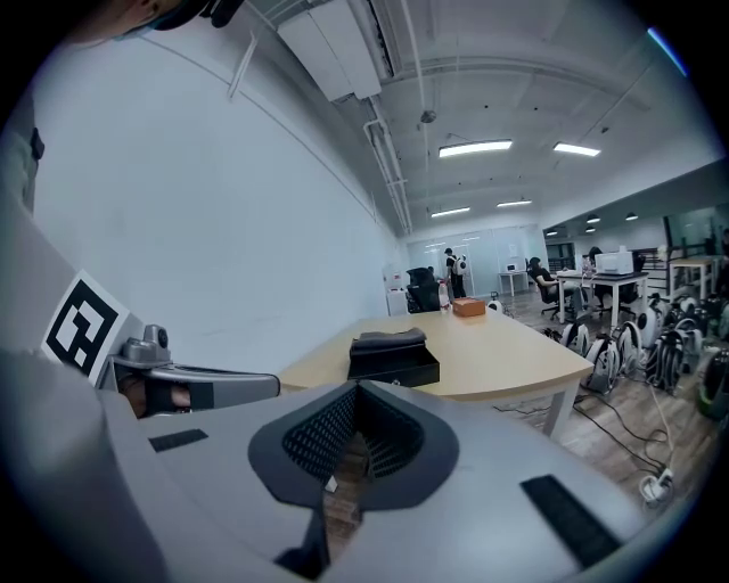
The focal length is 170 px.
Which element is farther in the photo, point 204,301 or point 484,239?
point 484,239

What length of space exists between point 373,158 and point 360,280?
7.539ft

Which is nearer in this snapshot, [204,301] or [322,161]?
[204,301]

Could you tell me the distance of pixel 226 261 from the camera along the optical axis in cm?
49.9

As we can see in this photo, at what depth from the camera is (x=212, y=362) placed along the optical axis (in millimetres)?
401

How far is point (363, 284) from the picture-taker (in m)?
1.79

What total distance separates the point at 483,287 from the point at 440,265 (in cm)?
135.2

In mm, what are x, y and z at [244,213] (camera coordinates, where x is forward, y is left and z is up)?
(575, 481, 325)

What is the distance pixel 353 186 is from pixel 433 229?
3.36 meters

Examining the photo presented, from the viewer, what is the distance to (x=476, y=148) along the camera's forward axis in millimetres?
1860

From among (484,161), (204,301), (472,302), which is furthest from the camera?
(484,161)

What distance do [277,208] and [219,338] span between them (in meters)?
0.65

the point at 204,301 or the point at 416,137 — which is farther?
the point at 416,137

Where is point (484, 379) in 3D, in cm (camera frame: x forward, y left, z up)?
(35.3, -30.4, -21.6)

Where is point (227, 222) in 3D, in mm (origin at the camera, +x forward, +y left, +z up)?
(503, 497, 260)

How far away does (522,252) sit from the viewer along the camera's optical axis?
12.363 ft

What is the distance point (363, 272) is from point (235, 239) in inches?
54.89

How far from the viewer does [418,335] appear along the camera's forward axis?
53.3 cm

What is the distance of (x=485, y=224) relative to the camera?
4.11 m

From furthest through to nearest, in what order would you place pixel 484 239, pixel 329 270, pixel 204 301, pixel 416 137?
1. pixel 484 239
2. pixel 416 137
3. pixel 329 270
4. pixel 204 301

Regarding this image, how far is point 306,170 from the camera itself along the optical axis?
3.382 feet

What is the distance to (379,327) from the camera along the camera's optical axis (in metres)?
1.10

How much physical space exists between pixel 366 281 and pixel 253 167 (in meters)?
1.44
